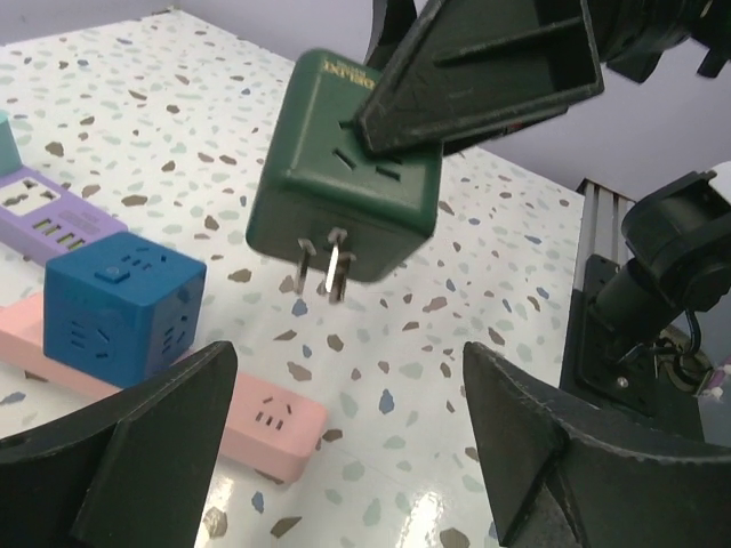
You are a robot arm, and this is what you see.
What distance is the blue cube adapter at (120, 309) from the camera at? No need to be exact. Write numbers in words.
twenty-one centimetres
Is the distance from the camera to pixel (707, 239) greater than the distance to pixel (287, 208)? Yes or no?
yes
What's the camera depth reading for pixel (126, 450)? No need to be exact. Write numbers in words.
eight centimetres
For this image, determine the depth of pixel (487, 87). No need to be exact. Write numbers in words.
fourteen centimetres
